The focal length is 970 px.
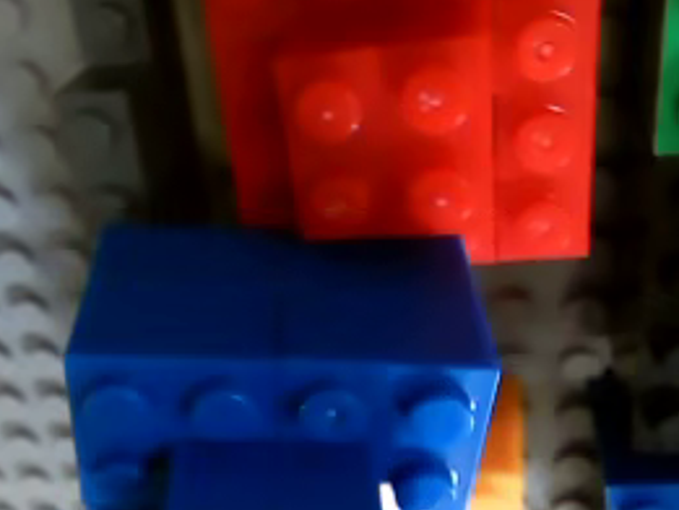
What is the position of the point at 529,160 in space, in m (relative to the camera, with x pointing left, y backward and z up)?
(-0.015, -0.087, 0.008)

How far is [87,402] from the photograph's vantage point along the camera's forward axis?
8.3 centimetres

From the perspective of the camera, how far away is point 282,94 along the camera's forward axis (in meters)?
0.083

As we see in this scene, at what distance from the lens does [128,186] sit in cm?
9.4

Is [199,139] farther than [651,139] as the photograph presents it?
Yes

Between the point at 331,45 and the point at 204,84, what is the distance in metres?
0.029

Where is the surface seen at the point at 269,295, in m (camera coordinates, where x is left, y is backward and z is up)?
(0.006, -0.088, -0.004)

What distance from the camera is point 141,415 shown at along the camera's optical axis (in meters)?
0.084

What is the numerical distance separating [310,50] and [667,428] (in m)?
0.049

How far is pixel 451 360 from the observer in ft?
0.272

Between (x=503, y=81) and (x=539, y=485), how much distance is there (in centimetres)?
6.6

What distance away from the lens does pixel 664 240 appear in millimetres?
90

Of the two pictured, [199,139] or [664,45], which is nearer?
[664,45]

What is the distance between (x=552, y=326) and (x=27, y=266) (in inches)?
2.57

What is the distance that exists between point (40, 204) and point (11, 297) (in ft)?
0.054

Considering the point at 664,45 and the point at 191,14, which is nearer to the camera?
the point at 664,45

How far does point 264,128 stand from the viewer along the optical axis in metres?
0.090

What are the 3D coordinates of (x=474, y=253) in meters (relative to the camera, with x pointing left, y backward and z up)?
(-0.012, -0.092, 0.000)

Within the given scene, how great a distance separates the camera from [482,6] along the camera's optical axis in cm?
8.2

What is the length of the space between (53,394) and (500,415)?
6.2 centimetres

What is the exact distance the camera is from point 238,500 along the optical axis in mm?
85
